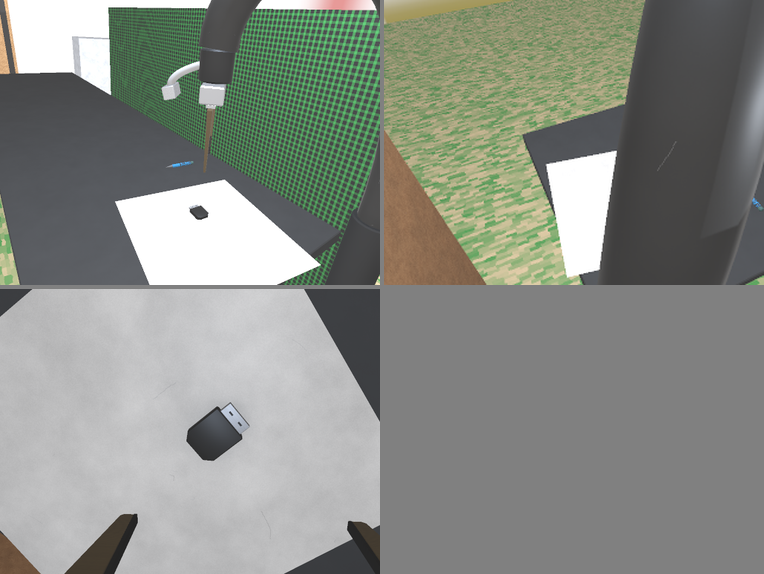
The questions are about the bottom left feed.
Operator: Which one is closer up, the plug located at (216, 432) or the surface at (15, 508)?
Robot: The plug located at (216, 432), by the look of it.
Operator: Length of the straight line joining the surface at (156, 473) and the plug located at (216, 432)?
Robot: roughly 61 mm
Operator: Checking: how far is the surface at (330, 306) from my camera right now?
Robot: Close to 217 mm.
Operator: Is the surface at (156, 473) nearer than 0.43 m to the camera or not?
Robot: yes
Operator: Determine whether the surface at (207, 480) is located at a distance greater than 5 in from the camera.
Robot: yes
